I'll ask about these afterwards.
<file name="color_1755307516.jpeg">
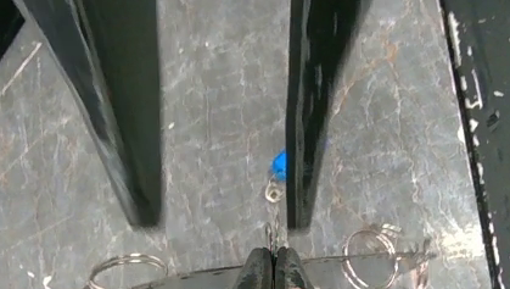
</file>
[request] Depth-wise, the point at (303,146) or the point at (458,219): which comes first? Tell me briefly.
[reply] Looks like the point at (303,146).
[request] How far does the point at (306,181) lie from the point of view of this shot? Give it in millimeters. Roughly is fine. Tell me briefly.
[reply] Around 110 millimetres.
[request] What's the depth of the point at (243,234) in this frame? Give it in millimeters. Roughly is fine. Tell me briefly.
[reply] Roughly 382 millimetres from the viewpoint.
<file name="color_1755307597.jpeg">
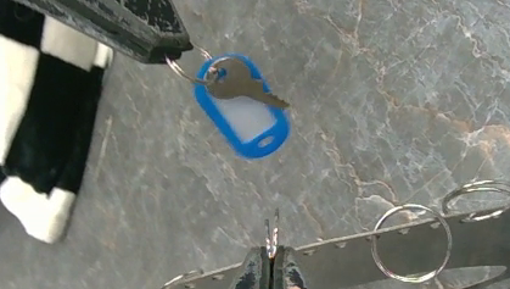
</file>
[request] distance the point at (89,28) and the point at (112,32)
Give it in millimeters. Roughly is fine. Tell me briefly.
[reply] roughly 6 millimetres
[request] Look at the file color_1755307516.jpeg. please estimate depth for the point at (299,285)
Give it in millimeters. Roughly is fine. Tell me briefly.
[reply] About 114 millimetres from the camera.
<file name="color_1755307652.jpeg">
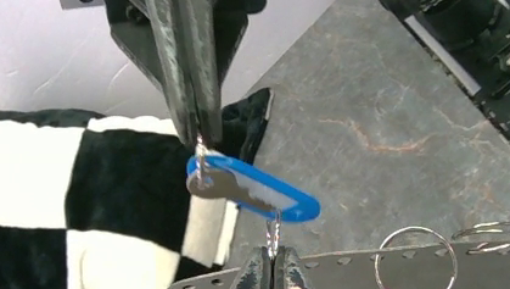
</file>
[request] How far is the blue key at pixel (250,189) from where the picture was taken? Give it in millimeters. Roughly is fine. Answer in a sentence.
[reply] I'd say 154 millimetres.
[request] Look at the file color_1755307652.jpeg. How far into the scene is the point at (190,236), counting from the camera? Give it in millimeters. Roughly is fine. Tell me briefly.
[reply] 647 millimetres.
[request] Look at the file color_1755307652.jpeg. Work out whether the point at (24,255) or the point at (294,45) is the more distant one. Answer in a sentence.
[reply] It would be the point at (294,45).
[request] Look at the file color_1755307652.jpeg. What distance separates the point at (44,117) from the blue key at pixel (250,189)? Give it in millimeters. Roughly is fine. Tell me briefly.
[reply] 667 millimetres
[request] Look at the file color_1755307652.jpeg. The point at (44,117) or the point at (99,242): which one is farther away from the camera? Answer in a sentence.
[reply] The point at (44,117) is the more distant one.
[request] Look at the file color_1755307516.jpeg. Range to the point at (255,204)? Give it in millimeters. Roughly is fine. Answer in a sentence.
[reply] The camera is 389 millimetres from the point at (255,204).
